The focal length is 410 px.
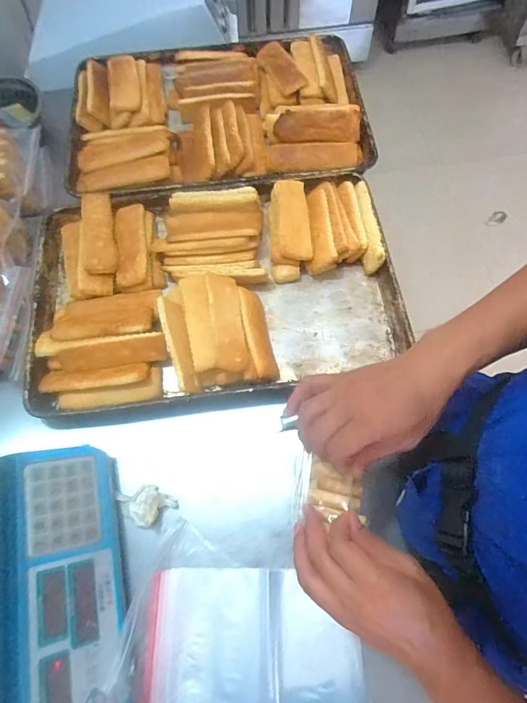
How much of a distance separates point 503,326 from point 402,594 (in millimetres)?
254

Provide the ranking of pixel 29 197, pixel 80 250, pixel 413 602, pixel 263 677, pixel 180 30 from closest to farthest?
1. pixel 413 602
2. pixel 263 677
3. pixel 80 250
4. pixel 29 197
5. pixel 180 30

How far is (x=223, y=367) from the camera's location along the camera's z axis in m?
0.603

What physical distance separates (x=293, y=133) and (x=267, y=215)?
0.173 meters

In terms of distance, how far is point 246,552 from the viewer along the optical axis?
0.571 meters

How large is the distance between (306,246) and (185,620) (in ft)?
1.920

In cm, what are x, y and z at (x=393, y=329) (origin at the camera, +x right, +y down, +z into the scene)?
(21.5, -3.7, 67.8)

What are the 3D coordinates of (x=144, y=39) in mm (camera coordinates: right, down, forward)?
(-316, -830, 1090)

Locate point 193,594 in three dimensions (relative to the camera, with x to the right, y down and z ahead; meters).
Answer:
(-0.094, 0.326, 0.551)

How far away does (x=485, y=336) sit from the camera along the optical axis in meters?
0.384

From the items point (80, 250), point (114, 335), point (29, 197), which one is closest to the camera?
point (114, 335)

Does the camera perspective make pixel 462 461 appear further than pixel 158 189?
No

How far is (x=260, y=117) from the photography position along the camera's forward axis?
87.4 centimetres

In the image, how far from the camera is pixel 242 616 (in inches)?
21.33

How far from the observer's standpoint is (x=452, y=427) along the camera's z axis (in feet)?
1.407

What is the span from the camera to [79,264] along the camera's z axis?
695mm

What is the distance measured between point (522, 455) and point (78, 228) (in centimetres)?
75.7

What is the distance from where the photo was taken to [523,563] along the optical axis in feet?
0.994

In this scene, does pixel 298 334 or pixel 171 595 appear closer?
pixel 171 595

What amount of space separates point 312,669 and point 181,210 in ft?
2.408

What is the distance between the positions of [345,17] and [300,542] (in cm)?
235.4

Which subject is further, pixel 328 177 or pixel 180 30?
pixel 180 30

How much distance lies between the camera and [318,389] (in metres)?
0.403
